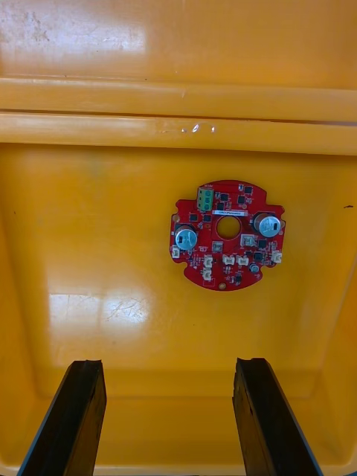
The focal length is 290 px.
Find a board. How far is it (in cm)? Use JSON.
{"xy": [227, 235], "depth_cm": 23.4}
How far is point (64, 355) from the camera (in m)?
0.288
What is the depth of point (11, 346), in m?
0.262
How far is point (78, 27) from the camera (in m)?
0.185
